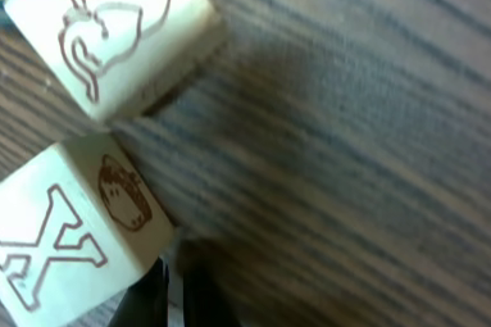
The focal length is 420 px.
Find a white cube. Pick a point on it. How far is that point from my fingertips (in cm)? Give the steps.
Where the fingertips would meet: at (185, 280), depth ≈ 9.5 cm
White cube: at (66, 232), depth ≈ 7.9 cm
Forward = object depth − fingertip depth = 7.9 − 9.5 = -1.6 cm
Right of the fingertips ≈ -2.2 cm
Down from the fingertips ≈ -1.5 cm
Distance = √(forward² + right² + down²) = √((-1.6)² + (-2.2)² + (-1.5)²) = 3.1 cm
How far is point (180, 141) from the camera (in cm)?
10.4
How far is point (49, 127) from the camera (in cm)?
11.0
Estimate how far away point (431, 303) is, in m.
0.10
